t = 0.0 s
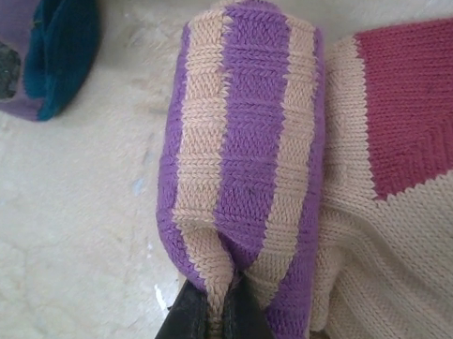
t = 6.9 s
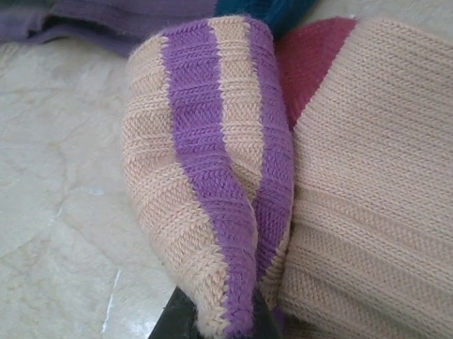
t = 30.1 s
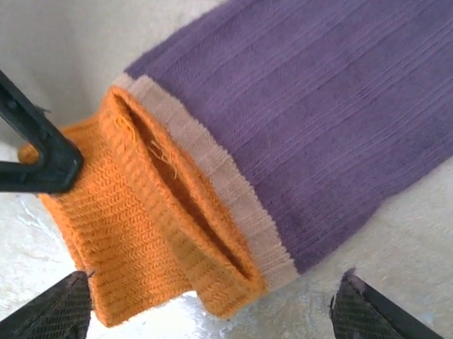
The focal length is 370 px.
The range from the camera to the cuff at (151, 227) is 0.128 metres.
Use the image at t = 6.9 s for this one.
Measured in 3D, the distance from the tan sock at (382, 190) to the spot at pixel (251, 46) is 0.051 metres.
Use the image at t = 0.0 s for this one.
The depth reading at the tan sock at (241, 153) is 0.081 metres.
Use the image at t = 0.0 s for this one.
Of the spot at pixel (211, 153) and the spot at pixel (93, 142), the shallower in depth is the spot at pixel (211, 153).
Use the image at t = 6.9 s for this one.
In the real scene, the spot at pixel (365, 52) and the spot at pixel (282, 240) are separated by 0.052 metres, point to point.
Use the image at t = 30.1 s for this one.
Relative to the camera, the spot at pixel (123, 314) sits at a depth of 0.123 metres.
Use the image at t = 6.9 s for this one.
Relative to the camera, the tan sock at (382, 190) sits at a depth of 0.092 metres.
